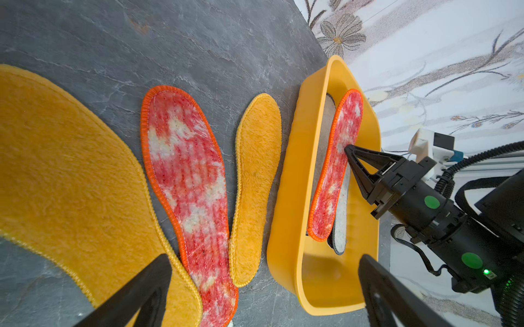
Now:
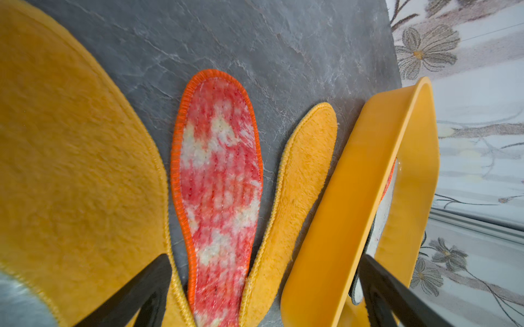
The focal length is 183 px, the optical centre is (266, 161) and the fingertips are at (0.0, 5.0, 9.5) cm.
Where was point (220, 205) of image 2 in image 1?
[191, 185]
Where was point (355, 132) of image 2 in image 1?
[296, 112]
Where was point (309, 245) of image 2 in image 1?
[278, 207]
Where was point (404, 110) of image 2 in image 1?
[321, 83]
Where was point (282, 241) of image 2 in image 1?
[254, 208]
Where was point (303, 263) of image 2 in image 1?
[277, 225]
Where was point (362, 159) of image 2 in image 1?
[302, 128]
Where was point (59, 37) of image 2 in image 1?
[44, 85]
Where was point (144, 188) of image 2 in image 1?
[126, 178]
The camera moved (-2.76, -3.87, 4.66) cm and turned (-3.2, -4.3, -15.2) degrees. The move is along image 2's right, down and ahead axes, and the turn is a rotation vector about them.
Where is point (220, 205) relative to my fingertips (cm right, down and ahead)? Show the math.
In image 1: (191, 185)
Lens distortion: small
Corrected for the turn = (191, 185) rotated by (3.2, 4.3, 15.2) degrees = (204, 156)
Parallax in y = 156 - 205 = -49 px
Pixels from centre = 156 - 161 = -5 px
Depth = (focal length · move down - pixels from centre · move ahead) / parallax = (183 · (-3.87) - (-5) · 4.66) / (-49) = (-708.21 - (-23.3)) / (-49) = -684.91 / (-49) = 14.0 cm
Right of the camera ≈ -3.5 cm
Down from the camera ≈ 3.2 cm
From the fingertips = (right, down, depth) - fingertips = (-3.5, 3.2, 14.0) - (0.0, 5.0, 9.5) = (-3.5, -1.8, 4.5) cm
Is that point where the fingertips would close? no
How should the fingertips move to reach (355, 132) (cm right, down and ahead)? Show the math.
In image 1: (296, 112)
Lens distortion: small
Corrected for the turn = (296, 112) rotated by (3.2, 4.3, 15.2) degrees = (324, 112)
Parallax in x = 324 - 355 = -31 px
Pixels from centre = 324 - 266 = 58 px
Depth = (focal length · move right - pixels from centre · move ahead) / parallax = (183 · (-2.76) - 58 · 4.66) / (-31) = (-505.08 - 270.28) / (-31) = -775.36 / (-31) = 25.0 cm
Right of the camera ≈ 12.1 cm
Down from the camera ≈ -3.7 cm
From the fingertips = (right, down, depth) - fingertips = (12.1, -3.7, 25.0) - (0.0, 5.0, 9.5) = (12.1, -8.7, 15.5) cm
Is that point where the fingertips would close? no
